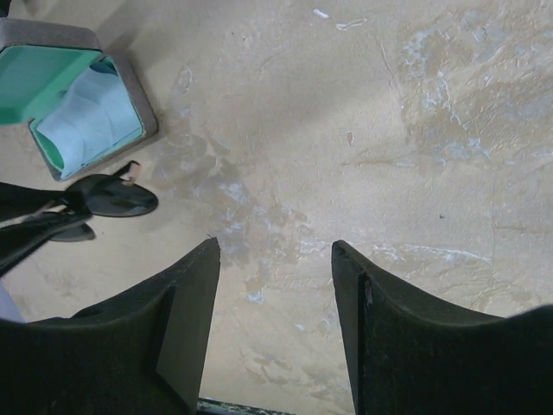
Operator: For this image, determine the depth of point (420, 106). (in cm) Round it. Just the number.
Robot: 19
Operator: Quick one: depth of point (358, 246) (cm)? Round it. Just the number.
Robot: 24
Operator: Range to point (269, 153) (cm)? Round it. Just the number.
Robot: 24
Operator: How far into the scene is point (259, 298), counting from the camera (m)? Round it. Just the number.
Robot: 0.30
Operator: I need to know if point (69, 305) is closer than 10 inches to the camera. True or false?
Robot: false
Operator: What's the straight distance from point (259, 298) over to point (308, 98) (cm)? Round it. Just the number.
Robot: 18
